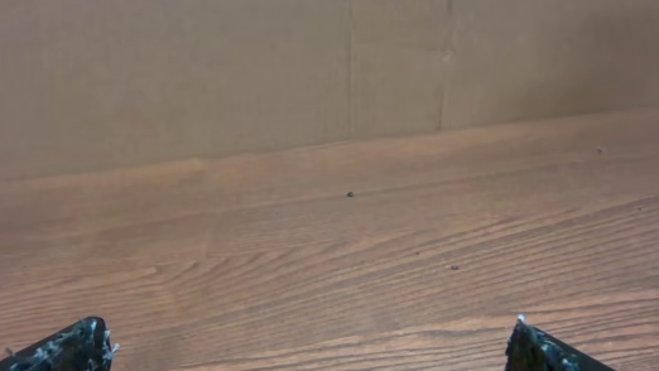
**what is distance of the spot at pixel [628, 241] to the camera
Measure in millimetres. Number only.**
394

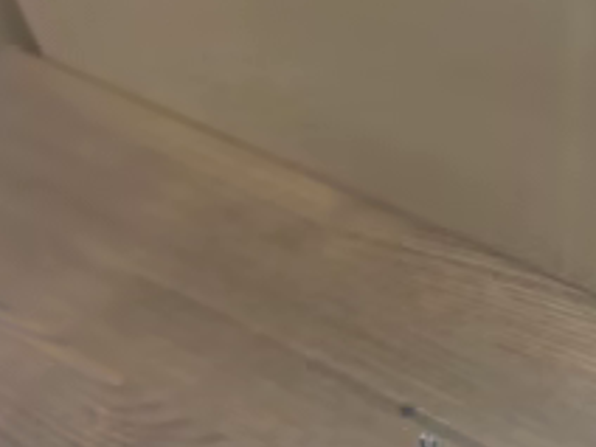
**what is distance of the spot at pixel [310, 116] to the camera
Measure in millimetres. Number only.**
844

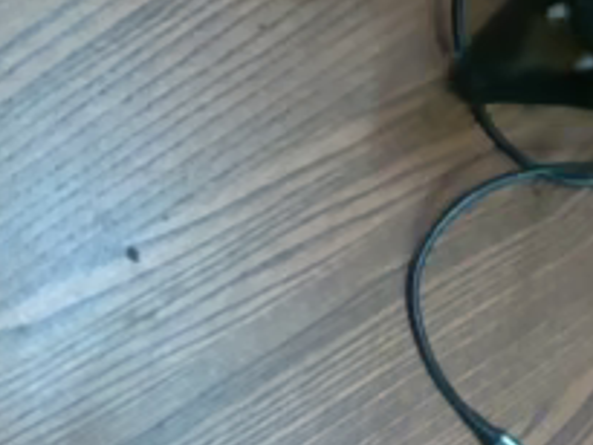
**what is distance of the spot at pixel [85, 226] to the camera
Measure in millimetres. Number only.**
406

